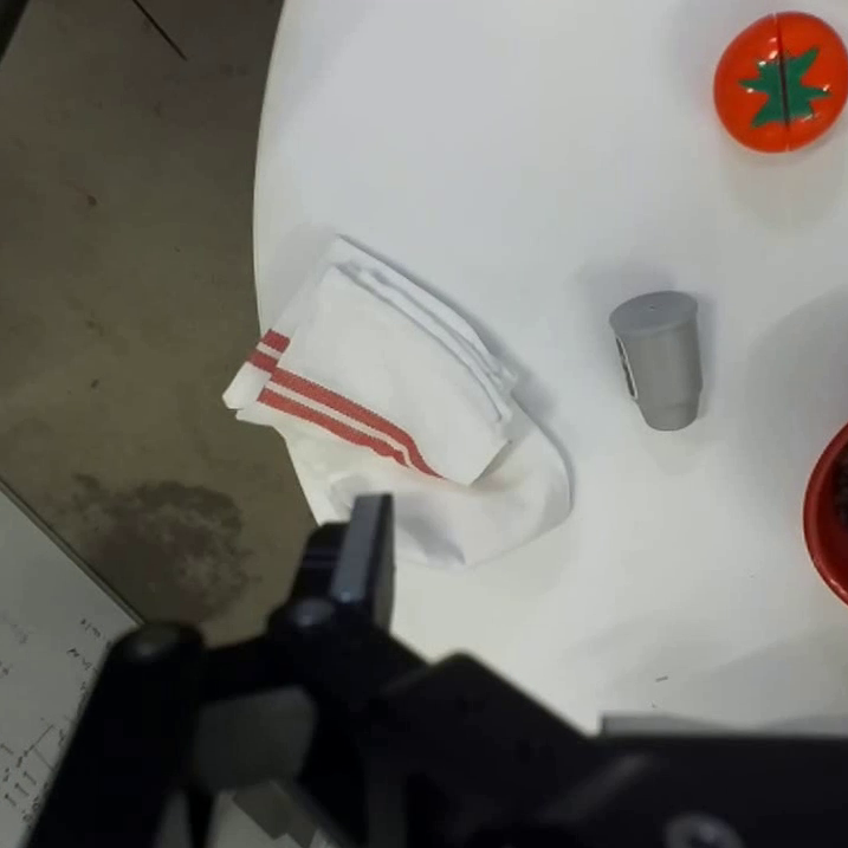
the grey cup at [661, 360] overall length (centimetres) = 7.6
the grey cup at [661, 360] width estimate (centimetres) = 4.1
